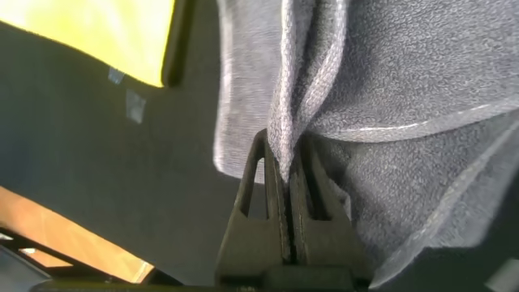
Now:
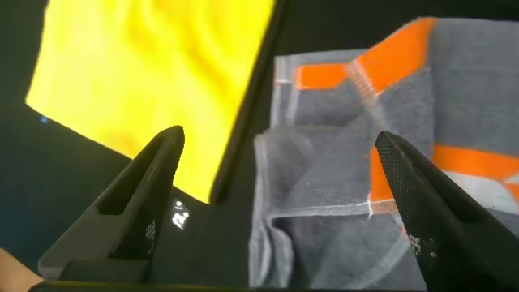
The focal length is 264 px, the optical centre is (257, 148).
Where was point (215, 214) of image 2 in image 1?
[172, 99]
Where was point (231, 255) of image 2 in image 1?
[194, 145]
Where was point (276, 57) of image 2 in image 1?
out of view
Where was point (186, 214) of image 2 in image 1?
[143, 104]
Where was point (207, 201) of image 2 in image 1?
[159, 84]
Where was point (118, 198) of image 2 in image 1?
on the gripper
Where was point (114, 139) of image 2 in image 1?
[50, 26]
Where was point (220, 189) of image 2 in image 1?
[174, 70]
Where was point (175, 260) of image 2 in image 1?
[139, 158]
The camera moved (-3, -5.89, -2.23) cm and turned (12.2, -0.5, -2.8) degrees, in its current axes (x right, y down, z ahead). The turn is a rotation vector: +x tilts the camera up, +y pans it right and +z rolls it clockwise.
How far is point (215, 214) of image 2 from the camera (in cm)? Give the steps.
Same point in image 1: (172, 99)
Lens distortion: small
Corrected for the turn = (172, 99) rotated by (-12.2, 0.5, 2.8) degrees = (177, 152)
Disparity in y = 152 - 214 = -62 px
Pixels from centre = 152 - 148 = 4 px
Depth = (focal length · move down - pixels from centre · move ahead) / disparity = (264 · (-5.89) - 4 · (-2.23)) / (-62) = (-1554.96 - (-8.92)) / (-62) = -1546.04 / (-62) = 24.9 cm
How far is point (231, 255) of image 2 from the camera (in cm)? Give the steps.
Same point in image 1: (194, 145)
Lens distortion: small
Corrected for the turn = (194, 145) rotated by (-12.2, 0.5, 2.8) degrees = (194, 199)
Disparity in y = 199 - 255 = -56 px
Pixels from centre = 199 - 148 = 51 px
Depth = (focal length · move down - pixels from centre · move ahead) / disparity = (264 · (-5.89) - 51 · (-2.23)) / (-56) = (-1554.96 - (-113.73)) / (-56) = -1441.23 / (-56) = 25.7 cm
